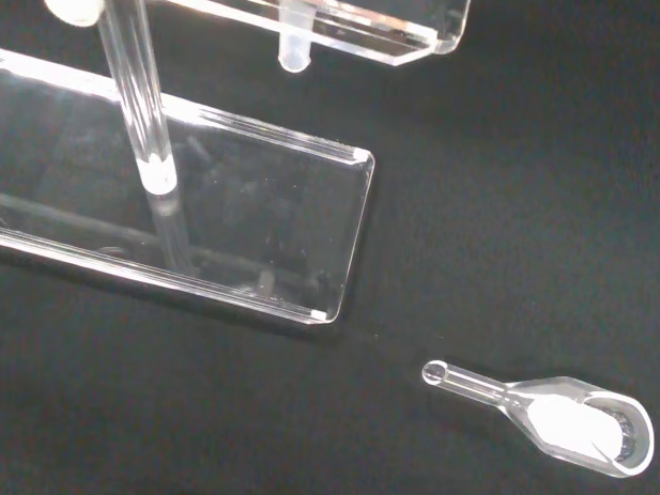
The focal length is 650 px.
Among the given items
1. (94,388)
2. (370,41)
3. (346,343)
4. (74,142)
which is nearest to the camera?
(370,41)

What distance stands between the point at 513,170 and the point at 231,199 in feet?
0.498

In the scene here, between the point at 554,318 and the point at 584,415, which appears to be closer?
the point at 584,415

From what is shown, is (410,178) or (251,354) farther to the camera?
(410,178)

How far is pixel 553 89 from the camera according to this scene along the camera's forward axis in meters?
0.378

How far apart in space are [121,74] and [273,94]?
0.417 feet

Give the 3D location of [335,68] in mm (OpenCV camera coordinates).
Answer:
(3, -99, 363)

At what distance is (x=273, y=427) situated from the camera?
28.5cm

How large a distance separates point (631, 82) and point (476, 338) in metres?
0.192

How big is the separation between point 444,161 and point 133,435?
20.4cm

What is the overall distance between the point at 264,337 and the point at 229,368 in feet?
0.069

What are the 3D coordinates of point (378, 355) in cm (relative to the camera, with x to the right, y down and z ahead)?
(2.2, 5.0, 30.4)

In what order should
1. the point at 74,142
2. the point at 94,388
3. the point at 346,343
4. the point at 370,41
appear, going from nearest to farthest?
1. the point at 370,41
2. the point at 94,388
3. the point at 346,343
4. the point at 74,142

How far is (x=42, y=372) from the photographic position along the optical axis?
282mm

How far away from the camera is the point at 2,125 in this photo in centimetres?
32.3

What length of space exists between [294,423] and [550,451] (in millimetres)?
116

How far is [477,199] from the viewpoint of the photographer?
1.125ft

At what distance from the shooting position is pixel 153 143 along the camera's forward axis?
0.280m

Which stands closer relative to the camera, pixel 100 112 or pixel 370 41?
pixel 370 41

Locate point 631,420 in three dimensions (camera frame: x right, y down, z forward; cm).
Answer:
(13.6, 7.9, 29.7)

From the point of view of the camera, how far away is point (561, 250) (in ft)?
1.108

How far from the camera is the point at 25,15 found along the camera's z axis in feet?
1.147

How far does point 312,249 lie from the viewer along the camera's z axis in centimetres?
31.9
